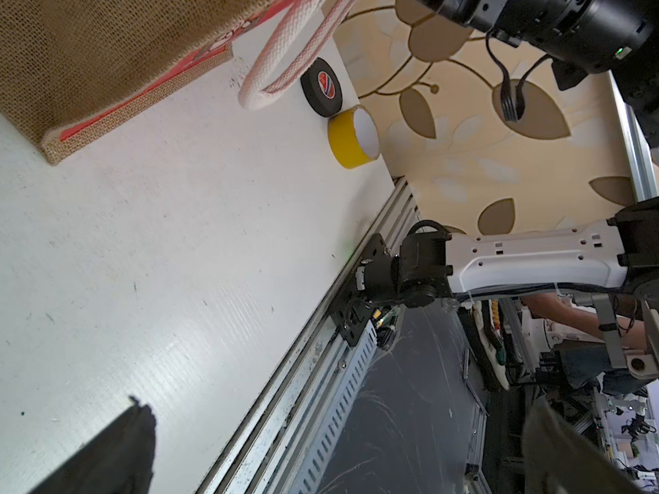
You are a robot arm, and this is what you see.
The yellow tape roll seen at [353, 136] and the point at [65, 490] are 54.3 cm apart.
The distance between the lens and the point at [65, 490] is 7.1 cm.
Checking the yellow tape roll seen at [353, 136] against the point at [486, 162], the farther from the camera turns out to be the point at [486, 162].
Measured in 3D, the distance from the point at [160, 412] to the point at [605, 164] is 75.3 cm.
